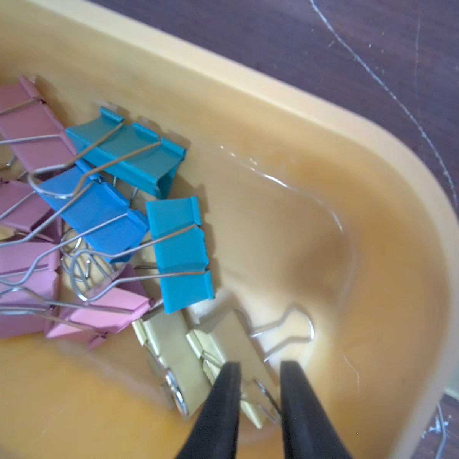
Input: Give the horizontal offset in the image from the fingertips to the yellow binder clip @ (x=227, y=337). (Unit: m)
Output: 0.011 m to the left.
Input: Determine the axial distance between the fingertips and the yellow binder clip @ (x=227, y=337). (Unit: m)
Output: 0.035 m.
